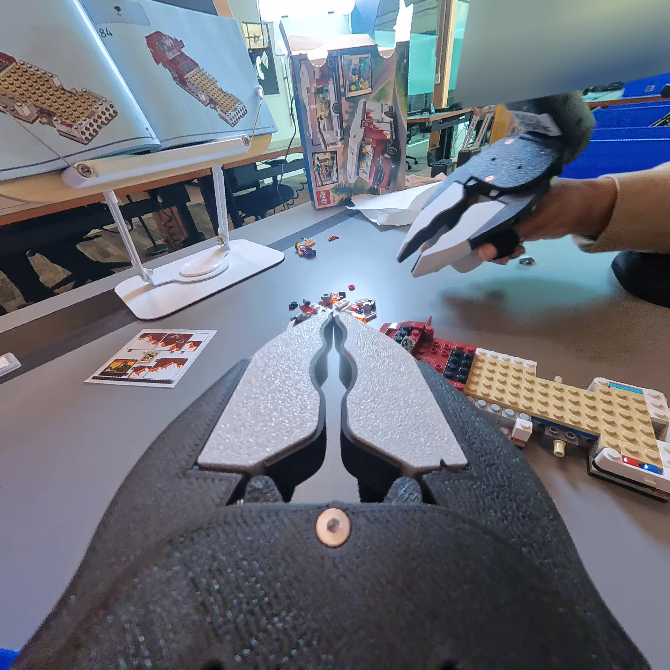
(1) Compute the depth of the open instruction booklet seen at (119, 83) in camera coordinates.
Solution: ~26.6 cm
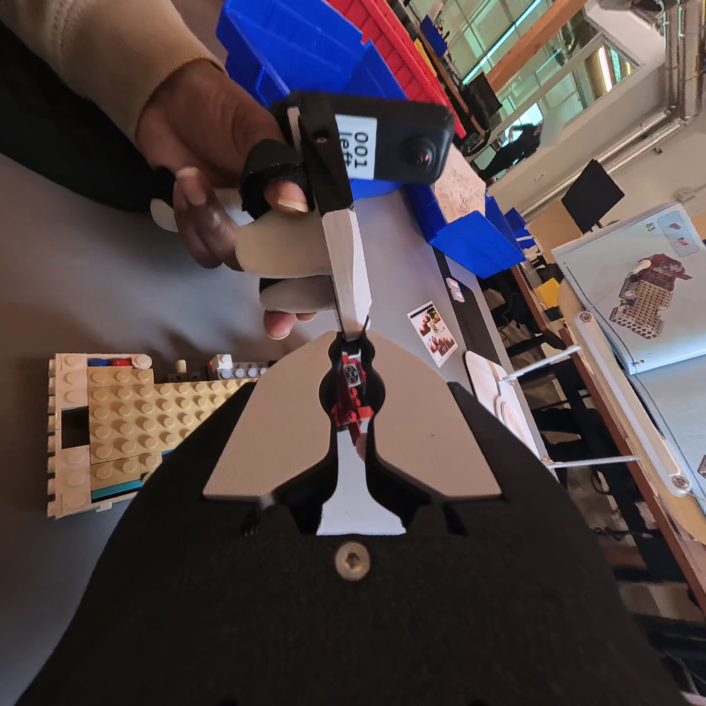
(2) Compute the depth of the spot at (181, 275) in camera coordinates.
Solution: ~19.9 cm
